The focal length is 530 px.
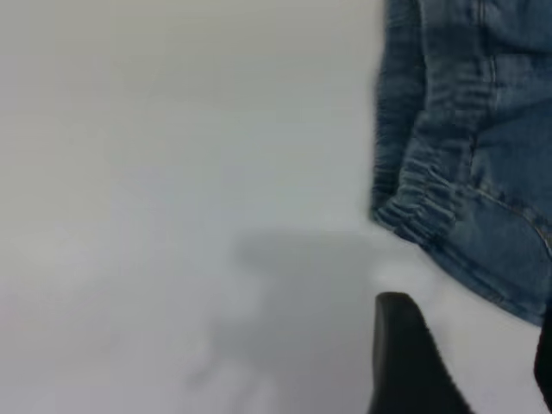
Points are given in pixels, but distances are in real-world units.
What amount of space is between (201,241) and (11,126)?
0.169 m

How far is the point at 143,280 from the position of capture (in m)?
0.384

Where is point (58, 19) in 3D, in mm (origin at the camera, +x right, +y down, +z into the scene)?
(-172, -150, 411)

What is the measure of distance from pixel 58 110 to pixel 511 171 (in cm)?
33.1

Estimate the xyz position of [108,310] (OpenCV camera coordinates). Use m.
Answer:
(-0.125, 0.070, 0.383)

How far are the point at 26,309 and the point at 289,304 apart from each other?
0.626ft

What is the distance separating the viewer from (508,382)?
365 millimetres

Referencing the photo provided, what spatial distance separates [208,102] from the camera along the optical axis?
397mm

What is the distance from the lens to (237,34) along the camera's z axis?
15.84 inches

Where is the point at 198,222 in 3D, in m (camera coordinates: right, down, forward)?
(-0.061, 0.007, 0.388)

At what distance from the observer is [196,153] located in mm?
393

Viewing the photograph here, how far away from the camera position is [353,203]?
0.384 meters

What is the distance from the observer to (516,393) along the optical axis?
36.4 centimetres

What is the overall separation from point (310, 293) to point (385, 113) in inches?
5.59

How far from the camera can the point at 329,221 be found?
38.4cm

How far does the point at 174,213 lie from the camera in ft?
1.276

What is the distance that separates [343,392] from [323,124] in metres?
0.192

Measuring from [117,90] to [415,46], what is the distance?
223 mm
